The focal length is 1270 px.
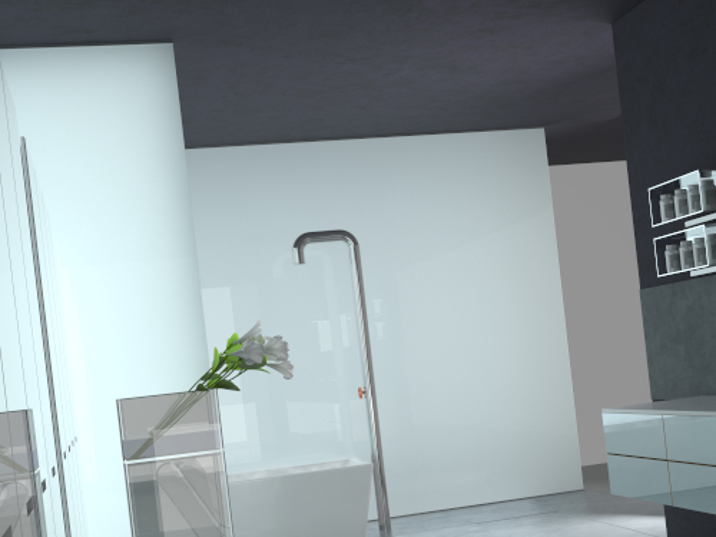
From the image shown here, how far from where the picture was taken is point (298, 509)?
11.1 m

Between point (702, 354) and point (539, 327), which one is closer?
point (702, 354)

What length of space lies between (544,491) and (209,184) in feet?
14.9

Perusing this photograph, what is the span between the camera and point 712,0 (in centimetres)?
773

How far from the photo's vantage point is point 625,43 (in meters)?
9.04

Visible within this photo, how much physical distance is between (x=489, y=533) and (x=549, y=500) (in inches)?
76.1

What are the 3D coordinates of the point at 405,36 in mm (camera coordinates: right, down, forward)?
(345, -1616, 9062)

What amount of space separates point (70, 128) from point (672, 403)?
13.8 feet

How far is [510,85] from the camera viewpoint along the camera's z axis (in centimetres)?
1100

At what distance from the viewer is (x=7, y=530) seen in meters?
2.38

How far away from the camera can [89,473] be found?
8.25m

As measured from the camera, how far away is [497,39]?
9.37m

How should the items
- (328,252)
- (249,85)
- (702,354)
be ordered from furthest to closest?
(328,252) → (249,85) → (702,354)

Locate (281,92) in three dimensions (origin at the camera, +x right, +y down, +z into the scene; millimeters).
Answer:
(-602, -1403, 10459)

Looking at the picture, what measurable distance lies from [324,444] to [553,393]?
243cm

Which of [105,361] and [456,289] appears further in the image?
[456,289]

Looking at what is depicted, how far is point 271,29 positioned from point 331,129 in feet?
12.1

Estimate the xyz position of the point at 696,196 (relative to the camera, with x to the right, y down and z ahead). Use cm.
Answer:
(208, -44, 773)

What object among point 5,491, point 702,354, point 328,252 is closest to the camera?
point 5,491

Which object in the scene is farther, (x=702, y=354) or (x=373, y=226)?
(x=373, y=226)

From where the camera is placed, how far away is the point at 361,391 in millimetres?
11757

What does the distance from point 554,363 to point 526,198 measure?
1.72m

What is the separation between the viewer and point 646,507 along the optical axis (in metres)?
11.0
